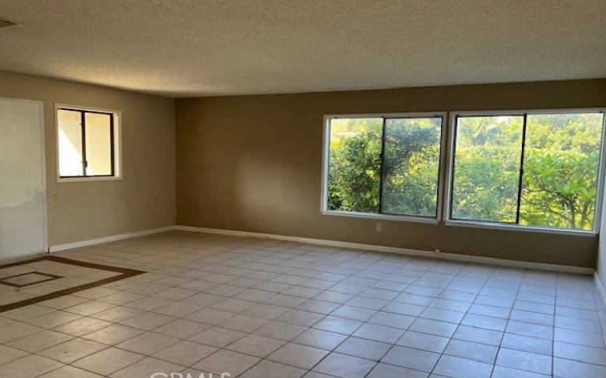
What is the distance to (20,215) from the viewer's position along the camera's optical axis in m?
5.59

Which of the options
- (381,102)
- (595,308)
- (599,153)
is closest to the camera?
(595,308)

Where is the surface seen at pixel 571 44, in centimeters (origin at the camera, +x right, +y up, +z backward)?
(228, 122, -364)

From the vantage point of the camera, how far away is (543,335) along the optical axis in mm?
3402

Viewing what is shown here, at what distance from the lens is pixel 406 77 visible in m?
5.34

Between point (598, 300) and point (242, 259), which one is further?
point (242, 259)

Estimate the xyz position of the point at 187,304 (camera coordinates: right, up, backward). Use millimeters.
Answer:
(-1058, -1052, -3954)

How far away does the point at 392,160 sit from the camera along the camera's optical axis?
6405 mm

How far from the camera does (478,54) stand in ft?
13.4

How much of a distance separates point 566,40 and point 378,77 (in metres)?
2.27

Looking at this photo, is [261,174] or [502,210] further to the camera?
[261,174]

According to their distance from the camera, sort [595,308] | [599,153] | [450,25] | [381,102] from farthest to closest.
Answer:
[381,102]
[599,153]
[595,308]
[450,25]

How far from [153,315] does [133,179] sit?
13.0ft

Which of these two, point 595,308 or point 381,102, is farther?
point 381,102

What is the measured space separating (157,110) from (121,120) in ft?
2.72

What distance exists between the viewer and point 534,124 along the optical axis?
18.1 feet

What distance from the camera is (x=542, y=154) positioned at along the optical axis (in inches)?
216

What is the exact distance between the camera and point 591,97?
5.13m

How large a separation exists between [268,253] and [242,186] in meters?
1.72

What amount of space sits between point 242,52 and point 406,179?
317 centimetres

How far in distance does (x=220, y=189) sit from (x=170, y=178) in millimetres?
1012

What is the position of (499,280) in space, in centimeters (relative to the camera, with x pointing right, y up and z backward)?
(226, -105, -494)

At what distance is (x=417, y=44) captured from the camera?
3755mm
